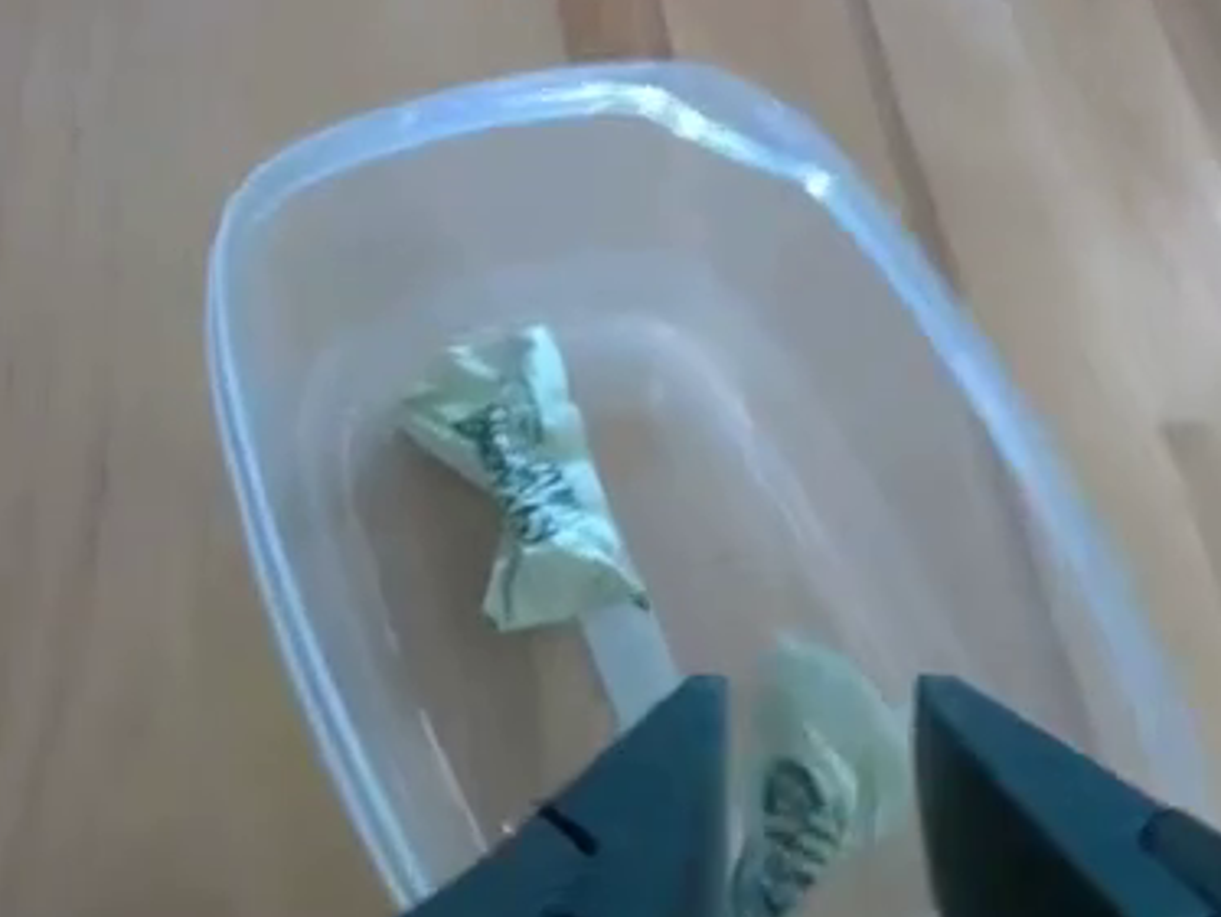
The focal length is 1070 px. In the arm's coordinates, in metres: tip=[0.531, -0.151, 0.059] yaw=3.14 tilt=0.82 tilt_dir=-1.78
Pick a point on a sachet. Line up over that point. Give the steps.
Sachet: at (794, 801)
Spot straight below the gripper: (735, 829)
Gap right in the image ≈ 0.008 m
Gap up in the image ≈ 0.004 m
Image right, in the arm's axes = (cos(yaw), sin(yaw)) = (cos(3.14), sin(3.14)) = (-1.000, 0.002)
Image up, in the arm's axes = (-sin(yaw), cos(yaw)) = (-0.002, -1.000)
Move = gap right × image right + gap up × image up = 0.008 × (-1.000, 0.002) + 0.004 × (-0.002, -1.000) = (-0.008, -0.004) m
New position = tip + move = (0.531, -0.151) + (-0.008, -0.004) = (0.523, -0.155) m
Length of the move = √((-0.008)² + (-0.004)²) = 0.009 m
Lined up already (within 0.02 m)? 0.009 < 0.02, so yes
